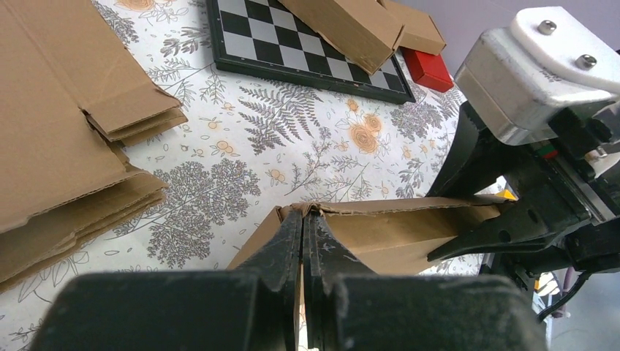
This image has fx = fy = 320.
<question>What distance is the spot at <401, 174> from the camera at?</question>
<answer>roughly 427 millimetres</answer>
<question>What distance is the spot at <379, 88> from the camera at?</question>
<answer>roughly 461 millimetres</answer>
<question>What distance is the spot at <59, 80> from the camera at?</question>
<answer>roughly 239 millimetres</answer>
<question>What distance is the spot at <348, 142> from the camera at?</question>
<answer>roughly 404 millimetres</answer>
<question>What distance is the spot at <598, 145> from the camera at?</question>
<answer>roughly 97 millimetres</answer>
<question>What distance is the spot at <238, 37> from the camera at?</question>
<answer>roughly 363 millimetres</answer>
